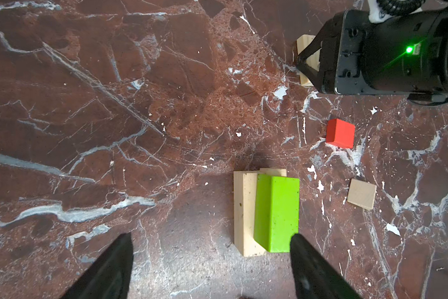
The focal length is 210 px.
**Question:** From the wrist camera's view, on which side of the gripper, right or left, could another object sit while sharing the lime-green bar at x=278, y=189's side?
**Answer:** right

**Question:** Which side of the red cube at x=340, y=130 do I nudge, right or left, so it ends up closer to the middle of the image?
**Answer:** right

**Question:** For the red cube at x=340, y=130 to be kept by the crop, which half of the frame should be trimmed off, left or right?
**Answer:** left

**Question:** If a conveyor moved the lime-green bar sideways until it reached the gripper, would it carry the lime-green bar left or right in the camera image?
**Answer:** left

